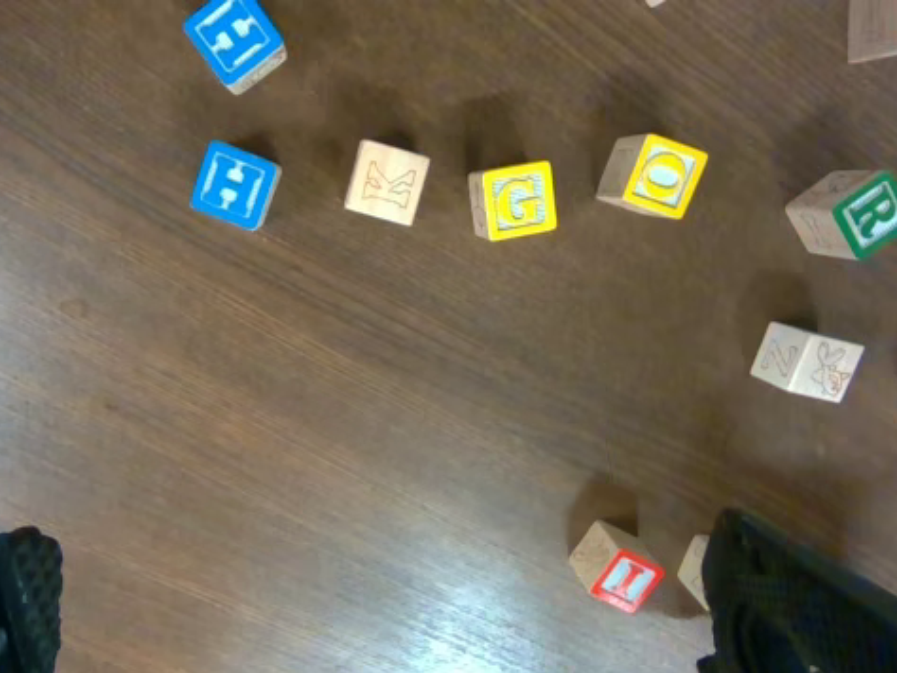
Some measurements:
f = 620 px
(1) what's the camera-frame offset from the blue-framed cube at (239,176) to the block at (655,167) (left/right, up/down, forward/back)?
Solution: 18.1cm right, 0.7cm up and 0.8cm forward.
(2) Would a 2.1cm gap between the fingers be too small for the block at (655,167)?
Solution: Yes.
(3) Is the gripper opening of 1.6cm too narrow to fit around the blue-framed cube at (239,176)?
Solution: Yes.
